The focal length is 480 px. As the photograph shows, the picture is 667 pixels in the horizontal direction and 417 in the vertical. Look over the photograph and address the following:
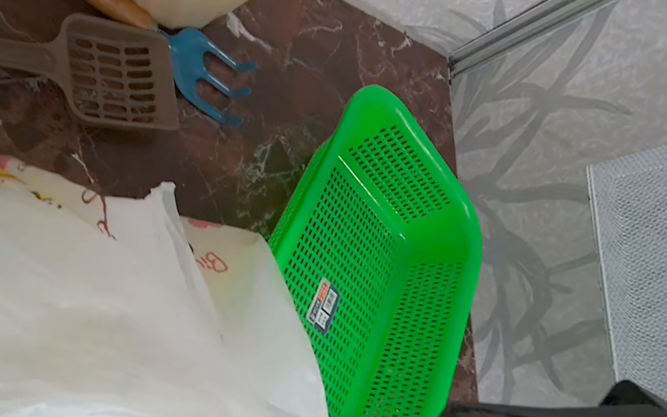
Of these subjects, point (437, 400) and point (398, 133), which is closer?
point (437, 400)

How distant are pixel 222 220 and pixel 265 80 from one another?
17.4 centimetres

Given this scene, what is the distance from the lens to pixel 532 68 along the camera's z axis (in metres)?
0.855

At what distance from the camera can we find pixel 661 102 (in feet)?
2.386

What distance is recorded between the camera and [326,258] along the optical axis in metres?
0.573

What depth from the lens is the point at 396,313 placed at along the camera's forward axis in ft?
2.044

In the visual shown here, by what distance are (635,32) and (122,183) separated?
2.382ft

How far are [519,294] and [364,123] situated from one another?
41.9cm

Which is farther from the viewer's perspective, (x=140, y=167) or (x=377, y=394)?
(x=377, y=394)

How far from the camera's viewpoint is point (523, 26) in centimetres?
85.2

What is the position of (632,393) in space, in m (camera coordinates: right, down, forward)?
(0.109, 0.066, 0.188)

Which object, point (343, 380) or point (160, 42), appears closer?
point (160, 42)

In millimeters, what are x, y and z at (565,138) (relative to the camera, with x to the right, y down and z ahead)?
(346, -94, 804)

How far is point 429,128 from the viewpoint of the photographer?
31.47 inches

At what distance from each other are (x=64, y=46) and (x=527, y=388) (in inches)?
30.08

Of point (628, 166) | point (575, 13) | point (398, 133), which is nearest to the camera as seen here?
point (398, 133)

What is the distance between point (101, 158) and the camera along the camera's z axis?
0.408 metres

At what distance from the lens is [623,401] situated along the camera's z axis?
0.618ft

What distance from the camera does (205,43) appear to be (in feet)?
1.661

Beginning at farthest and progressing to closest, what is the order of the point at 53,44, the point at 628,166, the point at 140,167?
the point at 628,166 → the point at 140,167 → the point at 53,44

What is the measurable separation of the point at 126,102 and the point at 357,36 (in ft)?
1.244

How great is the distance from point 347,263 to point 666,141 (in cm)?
46.2

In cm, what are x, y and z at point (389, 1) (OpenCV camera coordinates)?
(7.6, -28.3, 77.1)
